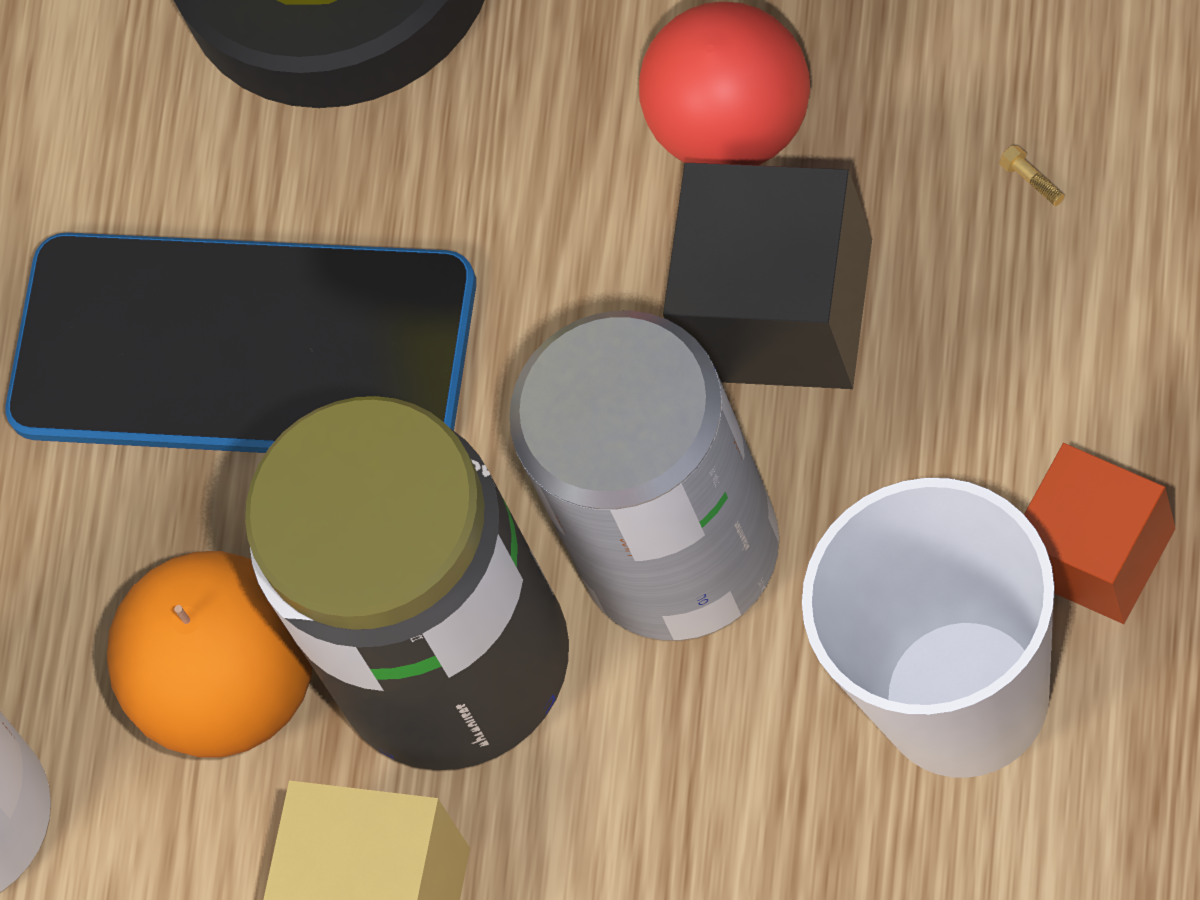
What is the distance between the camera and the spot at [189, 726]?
177 centimeters
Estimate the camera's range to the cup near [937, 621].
177 centimeters
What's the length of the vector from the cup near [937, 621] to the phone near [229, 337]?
26 centimeters
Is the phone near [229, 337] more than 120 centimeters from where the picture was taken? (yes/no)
Yes
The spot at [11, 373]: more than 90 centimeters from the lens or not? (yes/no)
Yes
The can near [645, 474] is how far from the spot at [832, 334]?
12 centimeters
